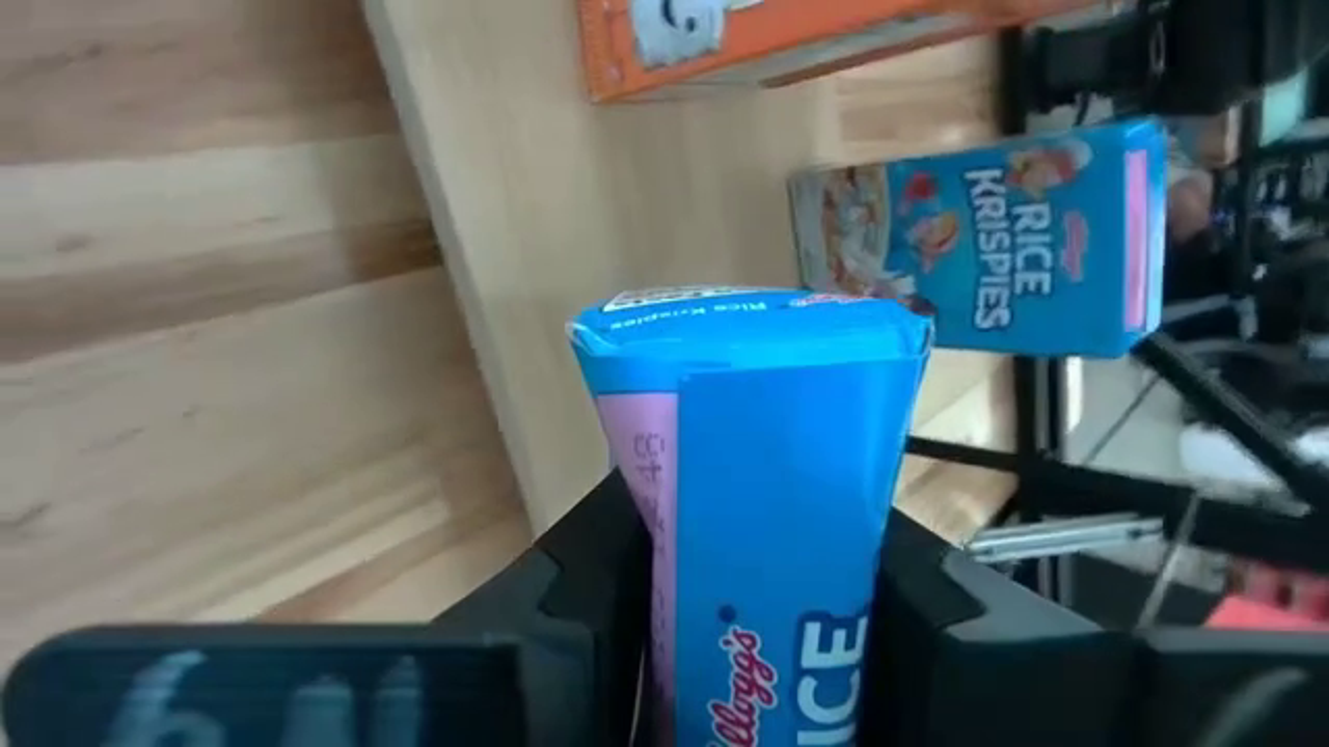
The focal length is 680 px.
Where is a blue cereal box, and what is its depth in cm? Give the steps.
Position in the image: (1004, 235)
Opposite edges: (796, 238), (1163, 238)
Size in pixels = 1163 - 796 = 367 px
Actual size ≈ 12.7 cm
Depth = focal length * actual size / size in pixels = 680 * 12.7 / 367 = 23.5 cm
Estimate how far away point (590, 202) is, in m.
0.221
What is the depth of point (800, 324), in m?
0.069
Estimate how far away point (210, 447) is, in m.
0.191
